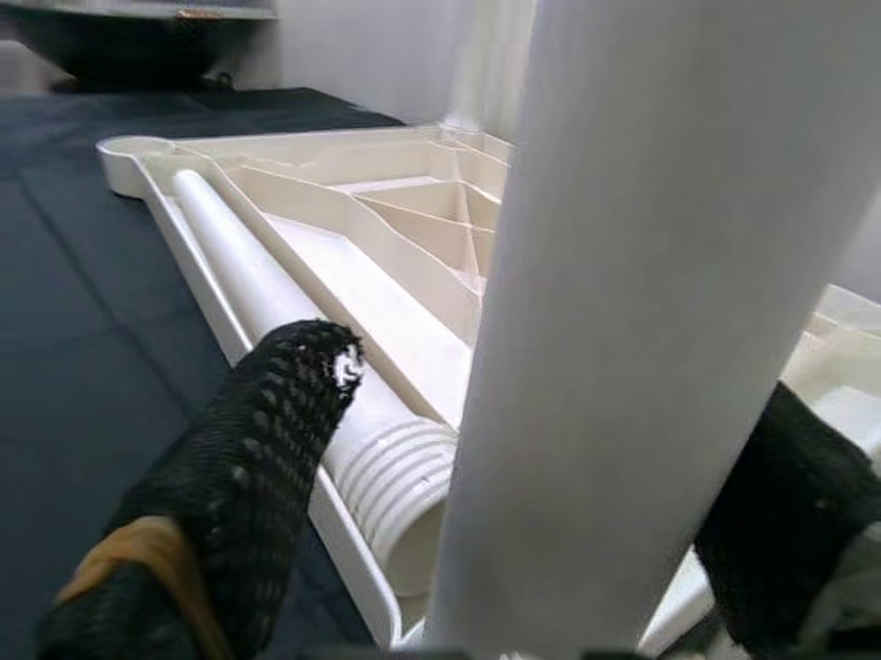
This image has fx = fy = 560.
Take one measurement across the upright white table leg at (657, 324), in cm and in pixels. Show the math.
Actual size ≈ 3.5 cm
Endpoints: (486, 293), (793, 349)
Size in the image = √((793 − 486)² + (349 − 293)²) = 312 px
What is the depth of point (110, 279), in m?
0.320
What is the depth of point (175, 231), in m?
0.339
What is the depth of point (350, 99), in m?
0.827
